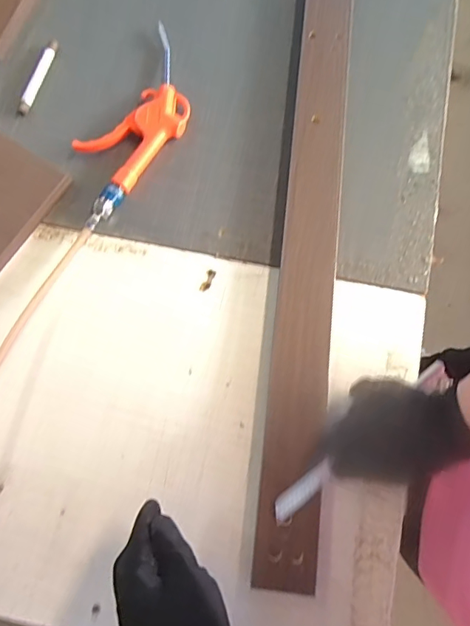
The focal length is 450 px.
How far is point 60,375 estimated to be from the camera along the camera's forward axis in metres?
0.476

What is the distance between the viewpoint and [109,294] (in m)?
0.500

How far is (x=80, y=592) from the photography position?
43.2 cm

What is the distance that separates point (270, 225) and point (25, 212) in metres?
0.278

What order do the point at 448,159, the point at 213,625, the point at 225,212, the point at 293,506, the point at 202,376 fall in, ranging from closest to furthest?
the point at 213,625, the point at 293,506, the point at 202,376, the point at 225,212, the point at 448,159

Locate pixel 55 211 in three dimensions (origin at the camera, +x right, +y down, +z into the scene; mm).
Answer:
(-207, -117, 522)

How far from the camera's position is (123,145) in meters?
0.537

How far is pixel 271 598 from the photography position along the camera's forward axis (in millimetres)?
413

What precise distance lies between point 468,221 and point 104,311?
3.641ft

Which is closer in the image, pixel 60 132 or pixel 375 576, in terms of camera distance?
pixel 375 576

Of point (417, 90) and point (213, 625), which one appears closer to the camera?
point (213, 625)

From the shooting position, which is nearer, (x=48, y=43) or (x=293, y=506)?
(x=293, y=506)

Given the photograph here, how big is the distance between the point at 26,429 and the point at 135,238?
23.4cm

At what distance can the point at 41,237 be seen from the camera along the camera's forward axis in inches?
20.40

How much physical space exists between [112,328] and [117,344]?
0.019 meters

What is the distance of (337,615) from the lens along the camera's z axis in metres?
0.419

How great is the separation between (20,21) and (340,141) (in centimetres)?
43.8

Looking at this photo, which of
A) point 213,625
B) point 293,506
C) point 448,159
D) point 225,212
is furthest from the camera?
point 448,159

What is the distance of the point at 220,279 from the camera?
50.4cm

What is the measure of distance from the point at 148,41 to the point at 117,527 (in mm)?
575

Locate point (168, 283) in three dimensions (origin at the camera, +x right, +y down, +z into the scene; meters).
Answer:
(-0.074, -0.032, 0.505)

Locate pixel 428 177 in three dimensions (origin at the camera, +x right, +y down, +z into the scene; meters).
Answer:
(0.226, -0.159, 0.531)

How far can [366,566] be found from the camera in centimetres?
43.1
